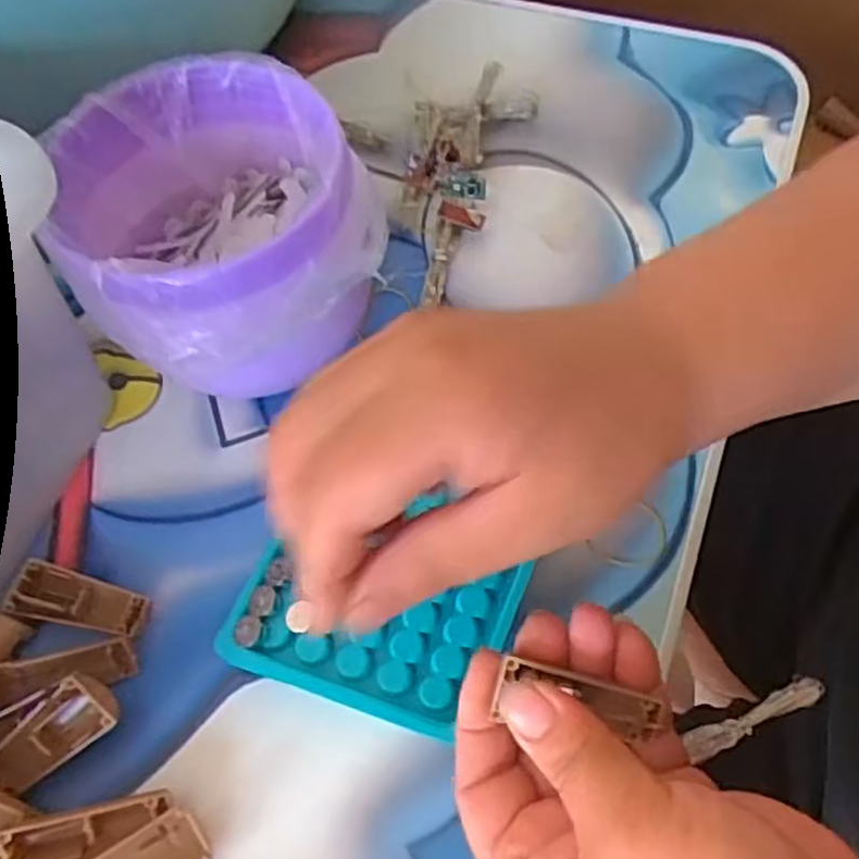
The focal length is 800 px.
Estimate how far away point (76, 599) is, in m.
0.292
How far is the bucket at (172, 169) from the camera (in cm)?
31.1
